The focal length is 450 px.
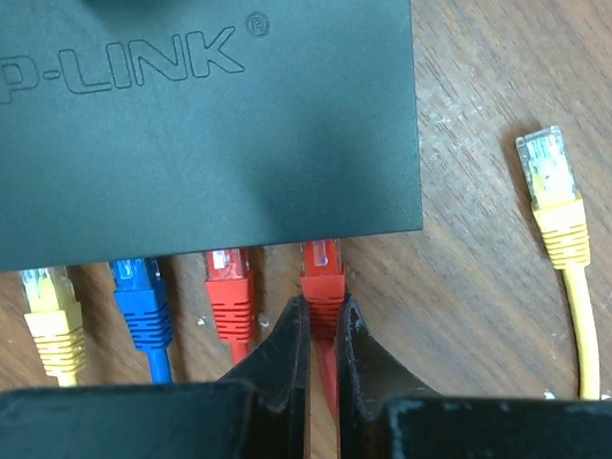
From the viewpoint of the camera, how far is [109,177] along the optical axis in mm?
118

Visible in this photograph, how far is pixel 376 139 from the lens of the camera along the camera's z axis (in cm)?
11.3

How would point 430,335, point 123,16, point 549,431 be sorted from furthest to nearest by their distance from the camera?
1. point 430,335
2. point 123,16
3. point 549,431

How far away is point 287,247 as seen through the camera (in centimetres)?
14.8

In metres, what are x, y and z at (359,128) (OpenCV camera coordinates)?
(0.013, -0.025, 0.112)

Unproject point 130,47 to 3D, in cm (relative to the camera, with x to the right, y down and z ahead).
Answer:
(-4.2, -4.3, 11.1)

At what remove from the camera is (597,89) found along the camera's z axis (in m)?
0.127

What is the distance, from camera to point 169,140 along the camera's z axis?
0.378ft

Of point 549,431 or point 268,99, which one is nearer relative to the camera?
point 549,431

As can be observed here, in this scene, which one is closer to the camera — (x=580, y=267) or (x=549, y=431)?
(x=549, y=431)

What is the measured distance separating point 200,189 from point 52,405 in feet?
0.287

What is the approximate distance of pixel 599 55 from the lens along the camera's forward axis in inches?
4.92

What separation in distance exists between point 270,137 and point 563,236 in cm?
9.0

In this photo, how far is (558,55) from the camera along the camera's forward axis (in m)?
0.126

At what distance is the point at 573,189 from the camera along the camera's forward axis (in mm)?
127

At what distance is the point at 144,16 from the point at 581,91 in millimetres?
119

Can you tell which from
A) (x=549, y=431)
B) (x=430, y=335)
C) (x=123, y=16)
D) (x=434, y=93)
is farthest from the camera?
(x=430, y=335)

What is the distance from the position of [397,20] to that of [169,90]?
57 mm

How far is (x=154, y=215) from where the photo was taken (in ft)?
0.393

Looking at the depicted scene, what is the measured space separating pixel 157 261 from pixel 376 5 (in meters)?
0.097

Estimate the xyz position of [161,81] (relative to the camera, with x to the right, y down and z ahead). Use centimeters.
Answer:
(-3.5, -3.6, 11.2)

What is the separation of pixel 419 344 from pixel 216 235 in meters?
0.080
